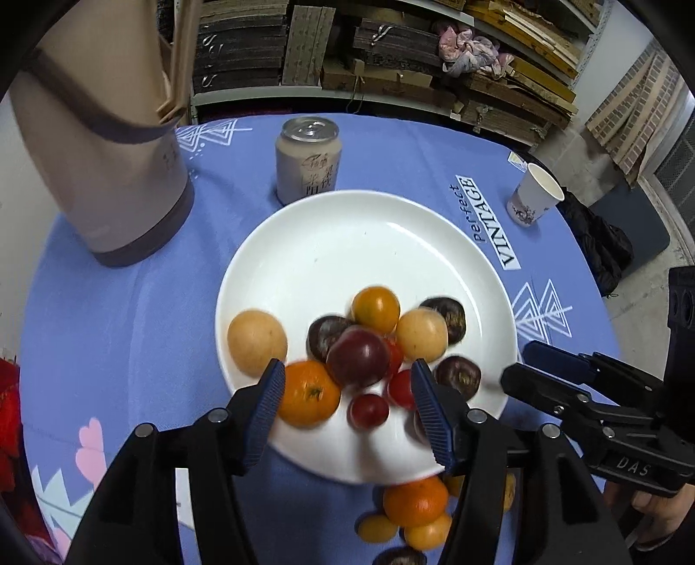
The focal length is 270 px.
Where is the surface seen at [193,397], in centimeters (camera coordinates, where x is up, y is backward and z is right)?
(-8.2, -17.9, -12.6)

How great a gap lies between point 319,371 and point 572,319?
36.5 cm

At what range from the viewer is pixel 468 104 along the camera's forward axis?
911 mm

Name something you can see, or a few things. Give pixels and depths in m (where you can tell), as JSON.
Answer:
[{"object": "dark red plum", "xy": [359, 357], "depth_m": 0.153}, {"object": "drink can", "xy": [309, 161], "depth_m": 0.218}, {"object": "paper cup", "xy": [534, 196], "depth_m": 0.296}, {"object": "beige thermos flask", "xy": [109, 152]}, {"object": "white plate", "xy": [348, 261], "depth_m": 0.253}]

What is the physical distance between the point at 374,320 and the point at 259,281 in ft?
0.329

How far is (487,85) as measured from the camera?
77.0 centimetres

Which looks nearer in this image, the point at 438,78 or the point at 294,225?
the point at 294,225

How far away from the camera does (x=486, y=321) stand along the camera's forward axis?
0.781ft

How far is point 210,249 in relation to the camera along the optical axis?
0.240 meters

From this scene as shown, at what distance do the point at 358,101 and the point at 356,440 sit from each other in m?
1.244

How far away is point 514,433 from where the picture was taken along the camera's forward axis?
0.065 meters

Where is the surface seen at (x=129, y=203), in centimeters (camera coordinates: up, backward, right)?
(8.4, -17.1, -19.9)

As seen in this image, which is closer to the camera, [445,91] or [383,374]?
[383,374]

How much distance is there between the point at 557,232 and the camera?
14.45 inches

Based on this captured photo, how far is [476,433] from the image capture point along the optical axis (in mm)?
67

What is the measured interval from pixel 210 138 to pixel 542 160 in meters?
1.812

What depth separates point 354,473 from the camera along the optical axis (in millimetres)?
150

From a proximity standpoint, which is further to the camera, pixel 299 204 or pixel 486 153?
pixel 486 153
